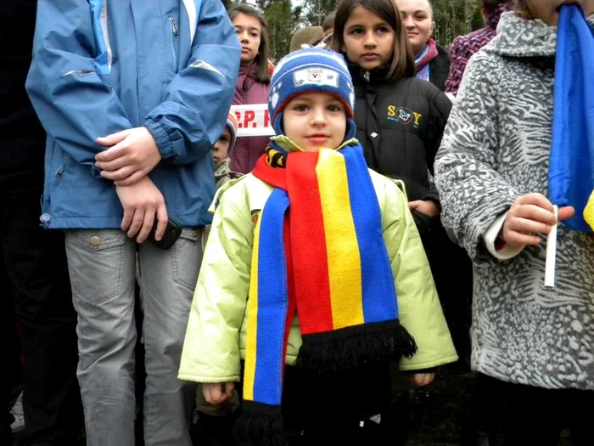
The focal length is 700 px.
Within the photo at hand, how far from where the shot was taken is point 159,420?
2.42 m

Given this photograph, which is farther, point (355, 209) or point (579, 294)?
point (355, 209)

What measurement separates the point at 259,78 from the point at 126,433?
251 centimetres

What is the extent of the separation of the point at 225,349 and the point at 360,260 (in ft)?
1.63

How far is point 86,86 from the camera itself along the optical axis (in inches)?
88.5

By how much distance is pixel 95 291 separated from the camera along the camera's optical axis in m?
2.35

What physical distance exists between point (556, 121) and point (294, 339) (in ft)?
3.25

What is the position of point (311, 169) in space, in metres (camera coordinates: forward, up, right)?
(2.20, 0.17, 0.04)

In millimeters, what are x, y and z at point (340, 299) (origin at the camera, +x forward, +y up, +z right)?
(2098, -228, 130)

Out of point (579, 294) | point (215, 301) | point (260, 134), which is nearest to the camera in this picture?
point (579, 294)

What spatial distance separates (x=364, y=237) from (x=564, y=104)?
27.2 inches

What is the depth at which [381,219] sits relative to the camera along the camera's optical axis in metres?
2.25

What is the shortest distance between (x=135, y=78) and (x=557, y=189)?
4.59 ft

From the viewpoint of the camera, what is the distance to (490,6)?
3.36 meters

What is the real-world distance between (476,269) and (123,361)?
1.21 meters

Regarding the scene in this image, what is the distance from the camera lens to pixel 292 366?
2180 millimetres

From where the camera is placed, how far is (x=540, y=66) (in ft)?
6.29

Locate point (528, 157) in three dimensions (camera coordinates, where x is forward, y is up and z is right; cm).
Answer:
(190, 18, 62)

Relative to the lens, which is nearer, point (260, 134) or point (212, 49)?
point (212, 49)

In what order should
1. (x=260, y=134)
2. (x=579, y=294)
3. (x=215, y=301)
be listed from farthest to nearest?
(x=260, y=134) > (x=215, y=301) > (x=579, y=294)

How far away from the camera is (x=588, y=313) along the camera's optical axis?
1.82 metres

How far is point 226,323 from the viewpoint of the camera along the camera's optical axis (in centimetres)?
219

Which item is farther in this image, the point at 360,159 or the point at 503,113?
the point at 360,159
